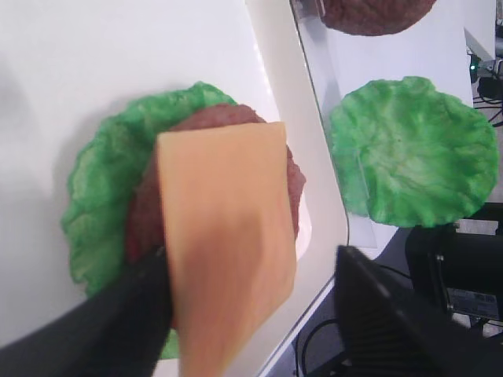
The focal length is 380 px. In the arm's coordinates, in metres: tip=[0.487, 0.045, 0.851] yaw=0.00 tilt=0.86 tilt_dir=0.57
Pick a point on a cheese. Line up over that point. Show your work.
Cheese: at (229, 231)
Where the gripper would land: (239, 257)
Offset right in the picture ~ -0.005 m
Offset up in the picture ~ 0.008 m
Picture right, in the arm's axes = (cos(yaw), sin(yaw)) = (cos(0.00), sin(0.00)) = (1.000, 0.000)
Picture up, in the arm's axes = (-sin(yaw), cos(yaw)) = (0.000, 1.000)
Move = offset right * picture right + offset up * picture up = -0.005 * (1.000, 0.000) + 0.008 * (0.000, 1.000) = (-0.005, 0.008) m
Target = tip + move = (0.487, 0.045) + (-0.005, 0.008) = (0.482, 0.053) m
Distance to move = sqrt((-0.005)**2 + 0.008**2) = 0.009 m
Lined up before the move (within 0.02 m)? 0.009 < 0.02, so yes
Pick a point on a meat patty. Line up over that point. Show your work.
Meat patty: at (144, 227)
Where the gripper would land: (239, 257)
Offset right in the picture ~ -0.020 m
Offset up in the picture ~ 0.009 m
Picture right, in the arm's axes = (cos(yaw), sin(yaw)) = (cos(0.00), sin(0.00)) = (1.000, 0.000)
Picture up, in the arm's axes = (-sin(yaw), cos(yaw)) = (0.000, 1.000)
Move = offset right * picture right + offset up * picture up = -0.020 * (1.000, 0.000) + 0.009 * (0.000, 1.000) = (-0.020, 0.009) m
Target = tip + move = (0.487, 0.045) + (-0.020, 0.009) = (0.467, 0.054) m
Distance to move = sqrt((-0.020)**2 + 0.009**2) = 0.022 m
Lined up before the move (within 0.02 m)? 0.022 >= 0.02, so no
